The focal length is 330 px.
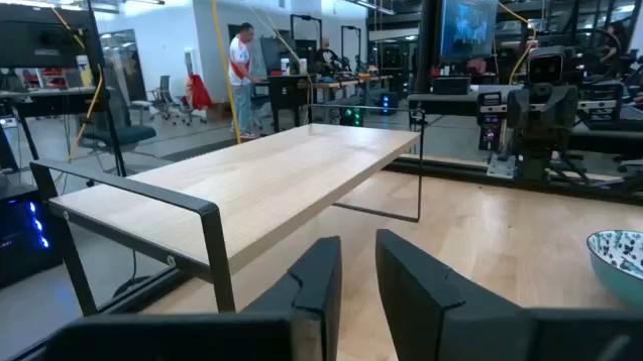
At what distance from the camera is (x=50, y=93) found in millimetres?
2172

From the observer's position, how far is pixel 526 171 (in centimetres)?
67.9

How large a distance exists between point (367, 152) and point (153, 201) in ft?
0.830

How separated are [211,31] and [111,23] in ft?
3.826

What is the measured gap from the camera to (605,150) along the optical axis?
77.1 centimetres

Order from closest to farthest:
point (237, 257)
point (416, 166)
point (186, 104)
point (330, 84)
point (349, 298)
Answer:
point (237, 257) < point (349, 298) < point (416, 166) < point (330, 84) < point (186, 104)

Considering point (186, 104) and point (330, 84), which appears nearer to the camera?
point (330, 84)

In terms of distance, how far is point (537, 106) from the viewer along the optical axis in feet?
1.654

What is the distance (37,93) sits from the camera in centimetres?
214.3

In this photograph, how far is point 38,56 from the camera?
2.102m

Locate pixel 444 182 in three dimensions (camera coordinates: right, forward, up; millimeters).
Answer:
(287, 759, -4)

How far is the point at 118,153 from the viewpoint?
285.9 cm

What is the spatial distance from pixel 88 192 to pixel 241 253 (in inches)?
7.93

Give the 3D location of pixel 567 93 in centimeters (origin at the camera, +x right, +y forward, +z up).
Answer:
(37.2, 48.7, 13.2)

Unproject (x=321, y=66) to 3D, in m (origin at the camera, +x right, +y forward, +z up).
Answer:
(0.000, 3.808, 1.331)

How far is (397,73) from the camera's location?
12.934 feet

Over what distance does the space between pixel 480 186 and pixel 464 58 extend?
0.670 metres

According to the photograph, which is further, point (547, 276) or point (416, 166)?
point (416, 166)

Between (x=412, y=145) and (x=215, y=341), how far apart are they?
0.478 m

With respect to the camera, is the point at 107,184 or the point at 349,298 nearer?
the point at 107,184

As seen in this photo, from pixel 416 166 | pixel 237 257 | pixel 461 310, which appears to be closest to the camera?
pixel 461 310

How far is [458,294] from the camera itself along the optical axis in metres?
0.062

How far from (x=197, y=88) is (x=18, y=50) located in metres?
2.463
